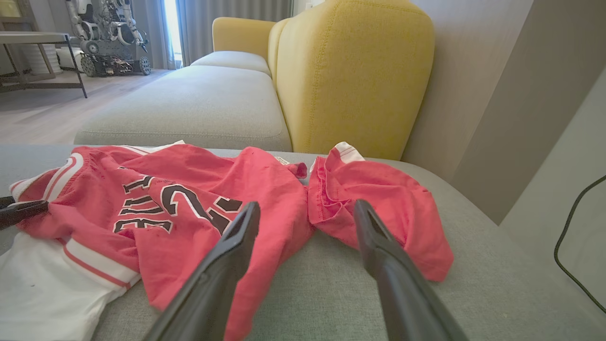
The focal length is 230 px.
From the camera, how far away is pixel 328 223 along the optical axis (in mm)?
230

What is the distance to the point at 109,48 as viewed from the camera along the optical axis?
2509 mm

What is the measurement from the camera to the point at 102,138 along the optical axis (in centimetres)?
55.2

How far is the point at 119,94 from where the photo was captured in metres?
1.97

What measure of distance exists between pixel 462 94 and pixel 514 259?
0.36 metres

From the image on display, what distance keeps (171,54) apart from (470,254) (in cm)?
392.2

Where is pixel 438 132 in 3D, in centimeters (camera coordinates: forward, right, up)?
(55.3, 32.2, 13.8)

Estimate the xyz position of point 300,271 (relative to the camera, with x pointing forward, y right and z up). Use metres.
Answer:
(0.223, -0.002, -0.078)

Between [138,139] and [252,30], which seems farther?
[252,30]

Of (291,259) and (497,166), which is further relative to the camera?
(497,166)

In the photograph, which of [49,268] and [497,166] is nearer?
[49,268]

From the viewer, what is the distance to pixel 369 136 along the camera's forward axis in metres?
0.61

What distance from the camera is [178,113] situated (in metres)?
0.63

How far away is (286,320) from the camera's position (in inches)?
7.38

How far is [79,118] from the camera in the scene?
57.31 inches

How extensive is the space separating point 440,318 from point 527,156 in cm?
69.3

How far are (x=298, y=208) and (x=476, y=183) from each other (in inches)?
20.29
